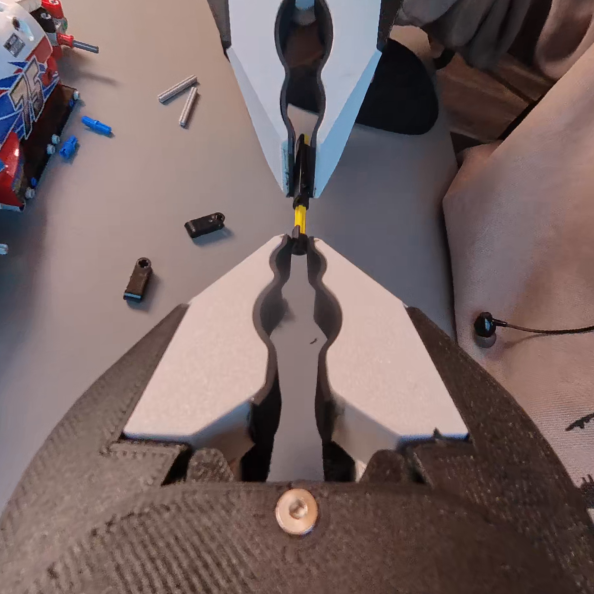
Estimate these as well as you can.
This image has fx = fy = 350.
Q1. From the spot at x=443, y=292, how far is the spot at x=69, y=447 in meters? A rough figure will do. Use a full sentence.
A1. The spot at x=443, y=292 and the spot at x=69, y=447 are 0.24 metres apart.

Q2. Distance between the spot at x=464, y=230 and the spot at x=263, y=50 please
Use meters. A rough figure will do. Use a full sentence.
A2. The spot at x=464, y=230 and the spot at x=263, y=50 sit about 0.18 metres from each other.

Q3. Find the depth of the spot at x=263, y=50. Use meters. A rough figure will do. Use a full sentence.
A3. Relative to the camera, the spot at x=263, y=50 sits at a depth of 0.13 metres.

